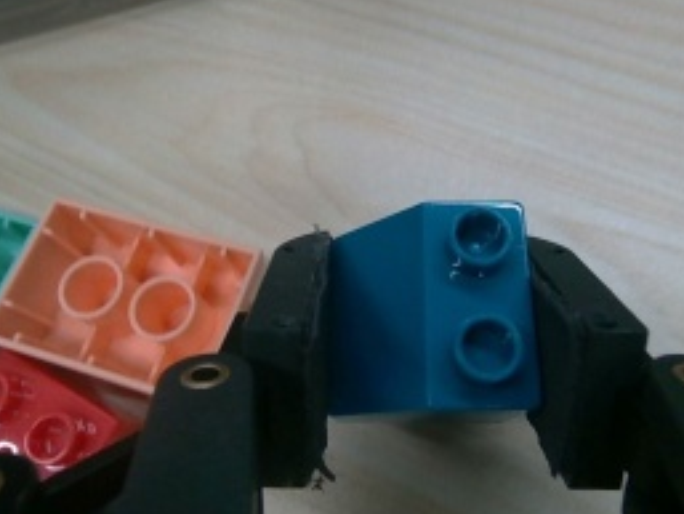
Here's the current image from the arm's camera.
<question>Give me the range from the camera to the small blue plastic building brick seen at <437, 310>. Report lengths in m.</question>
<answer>about 0.081 m</answer>
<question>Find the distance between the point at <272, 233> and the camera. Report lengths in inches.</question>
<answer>about 5.7 in</answer>
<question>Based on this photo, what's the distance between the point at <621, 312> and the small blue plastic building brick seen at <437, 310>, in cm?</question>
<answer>about 2.4 cm</answer>
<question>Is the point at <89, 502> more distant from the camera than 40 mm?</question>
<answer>yes</answer>
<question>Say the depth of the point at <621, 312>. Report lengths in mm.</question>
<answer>about 72 mm</answer>
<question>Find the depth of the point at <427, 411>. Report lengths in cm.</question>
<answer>about 7.9 cm</answer>
